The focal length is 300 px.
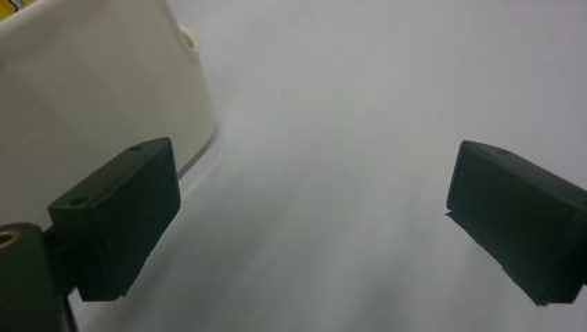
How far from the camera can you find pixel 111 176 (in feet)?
0.23

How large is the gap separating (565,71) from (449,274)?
0.15 m

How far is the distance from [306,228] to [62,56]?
10.2 cm

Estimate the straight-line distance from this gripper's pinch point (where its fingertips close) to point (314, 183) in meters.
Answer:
0.04

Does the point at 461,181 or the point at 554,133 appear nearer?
the point at 461,181

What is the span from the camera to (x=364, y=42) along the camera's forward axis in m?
0.20

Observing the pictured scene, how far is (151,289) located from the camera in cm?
12.2

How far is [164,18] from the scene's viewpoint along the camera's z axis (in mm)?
99

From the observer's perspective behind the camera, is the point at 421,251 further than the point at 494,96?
No

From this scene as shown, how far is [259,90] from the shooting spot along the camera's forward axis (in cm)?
18.5

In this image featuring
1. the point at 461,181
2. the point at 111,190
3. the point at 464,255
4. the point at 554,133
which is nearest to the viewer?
the point at 111,190

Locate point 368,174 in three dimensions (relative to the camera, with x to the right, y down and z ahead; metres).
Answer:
(0.036, 0.004, 0.145)

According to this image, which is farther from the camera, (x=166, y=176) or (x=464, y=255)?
(x=464, y=255)

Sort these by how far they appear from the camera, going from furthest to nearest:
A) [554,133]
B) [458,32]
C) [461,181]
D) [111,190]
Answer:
[458,32] → [554,133] → [461,181] → [111,190]

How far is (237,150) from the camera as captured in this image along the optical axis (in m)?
0.16

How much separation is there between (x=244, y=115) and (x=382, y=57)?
0.10m

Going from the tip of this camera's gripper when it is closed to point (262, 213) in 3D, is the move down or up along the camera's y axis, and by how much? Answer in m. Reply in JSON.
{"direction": "down", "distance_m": 0.026}

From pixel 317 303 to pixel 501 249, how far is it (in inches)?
2.63

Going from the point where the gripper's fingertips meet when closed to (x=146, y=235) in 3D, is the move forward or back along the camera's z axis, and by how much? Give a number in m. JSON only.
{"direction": "back", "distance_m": 0.032}

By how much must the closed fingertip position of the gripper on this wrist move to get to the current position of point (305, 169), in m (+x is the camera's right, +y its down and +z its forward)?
(0.001, 0.006, 0.042)

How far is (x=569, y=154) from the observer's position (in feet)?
0.47

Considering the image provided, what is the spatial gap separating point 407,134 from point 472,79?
6.2 cm

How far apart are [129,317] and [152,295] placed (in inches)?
0.43

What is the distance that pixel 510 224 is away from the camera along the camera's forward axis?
0.07 m

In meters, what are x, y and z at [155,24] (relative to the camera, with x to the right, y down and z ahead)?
(-0.045, -0.046, 0.097)

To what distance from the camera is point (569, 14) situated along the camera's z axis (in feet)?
0.67

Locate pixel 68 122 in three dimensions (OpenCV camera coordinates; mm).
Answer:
(-66, -13, 87)
